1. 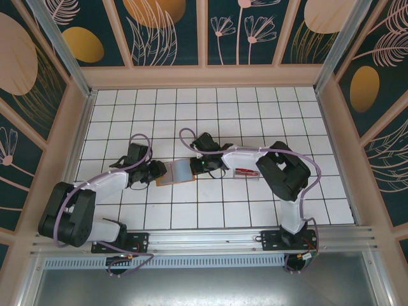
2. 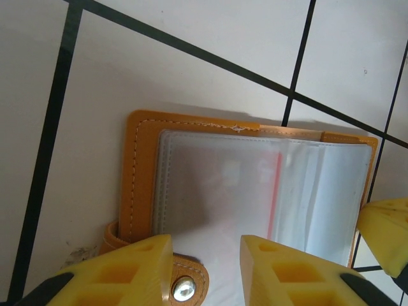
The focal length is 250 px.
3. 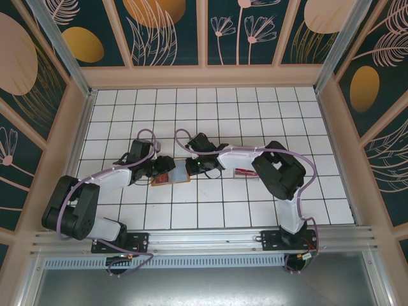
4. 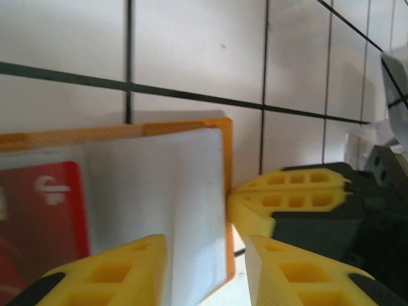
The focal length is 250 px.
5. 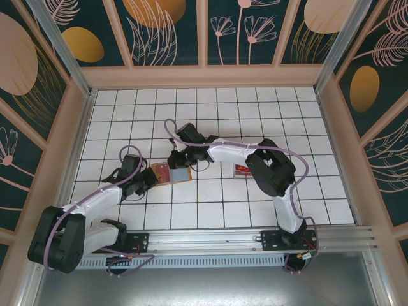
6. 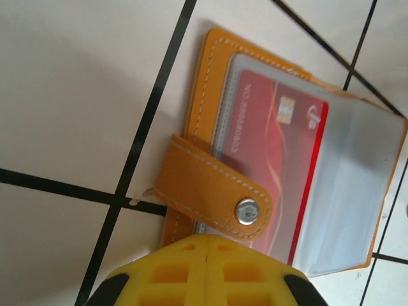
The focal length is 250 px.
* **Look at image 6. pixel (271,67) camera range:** 0.104 metres.
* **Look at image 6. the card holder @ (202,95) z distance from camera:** 0.093 metres.
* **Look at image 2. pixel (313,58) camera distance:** 0.132 metres.
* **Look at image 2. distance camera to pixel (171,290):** 0.094 metres.
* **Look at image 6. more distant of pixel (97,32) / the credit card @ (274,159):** The credit card @ (274,159).
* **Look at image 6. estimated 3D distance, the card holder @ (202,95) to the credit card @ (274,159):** 0.042 metres.
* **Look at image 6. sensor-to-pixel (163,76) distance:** 0.090 metres.
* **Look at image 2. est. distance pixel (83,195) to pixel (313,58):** 0.127 metres.
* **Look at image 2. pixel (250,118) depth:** 0.117 metres.
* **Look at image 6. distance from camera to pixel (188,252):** 0.077 metres.
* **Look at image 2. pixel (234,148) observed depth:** 0.106 metres.
